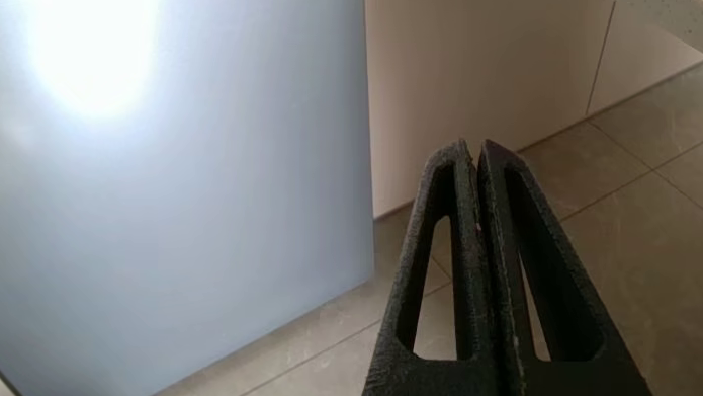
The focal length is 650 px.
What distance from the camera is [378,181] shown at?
1269 millimetres

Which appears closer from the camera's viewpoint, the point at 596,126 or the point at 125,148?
the point at 125,148

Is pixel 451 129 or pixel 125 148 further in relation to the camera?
pixel 451 129

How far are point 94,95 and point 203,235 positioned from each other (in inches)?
11.29

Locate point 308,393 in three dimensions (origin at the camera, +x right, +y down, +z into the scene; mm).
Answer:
(-74, 343, 1179)

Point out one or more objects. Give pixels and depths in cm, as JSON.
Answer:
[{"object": "floor tiles", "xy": [658, 221], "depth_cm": 136.5}]

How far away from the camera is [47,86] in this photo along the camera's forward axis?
2.426 ft

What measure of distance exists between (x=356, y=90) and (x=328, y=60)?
3.10 inches

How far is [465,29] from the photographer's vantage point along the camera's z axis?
112.8 cm

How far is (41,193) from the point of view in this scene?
817 millimetres

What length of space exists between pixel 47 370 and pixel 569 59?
1098 mm

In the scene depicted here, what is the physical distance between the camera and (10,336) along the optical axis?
36.66 inches

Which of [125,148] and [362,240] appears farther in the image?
[362,240]

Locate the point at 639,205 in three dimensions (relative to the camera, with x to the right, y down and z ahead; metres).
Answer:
(0.636, 0.016, 1.398)

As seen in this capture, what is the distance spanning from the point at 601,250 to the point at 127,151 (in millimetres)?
947

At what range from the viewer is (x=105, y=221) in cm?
88.8

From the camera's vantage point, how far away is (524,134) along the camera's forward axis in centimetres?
141.6

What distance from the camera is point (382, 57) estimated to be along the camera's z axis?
3.522ft
